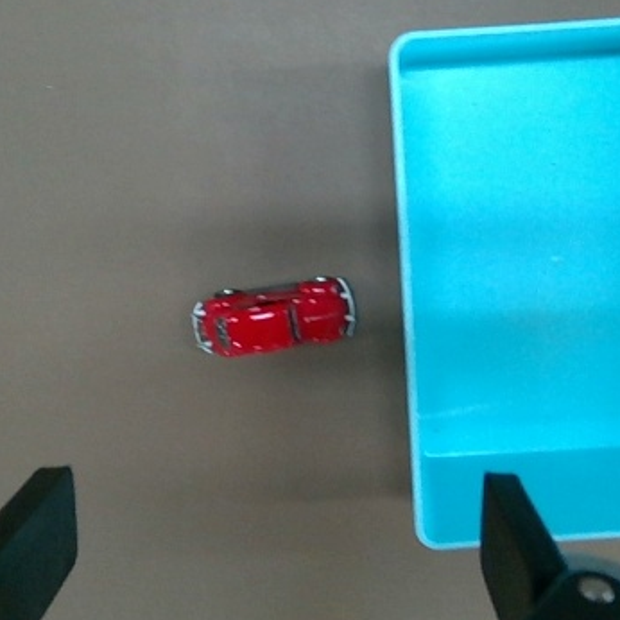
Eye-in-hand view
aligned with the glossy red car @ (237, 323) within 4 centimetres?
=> no
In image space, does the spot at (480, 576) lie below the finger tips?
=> yes
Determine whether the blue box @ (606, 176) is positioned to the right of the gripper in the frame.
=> yes
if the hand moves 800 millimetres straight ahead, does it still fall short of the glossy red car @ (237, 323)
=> no
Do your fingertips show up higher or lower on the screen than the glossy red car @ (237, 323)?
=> lower
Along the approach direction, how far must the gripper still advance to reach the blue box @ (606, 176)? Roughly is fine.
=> ~13 inches
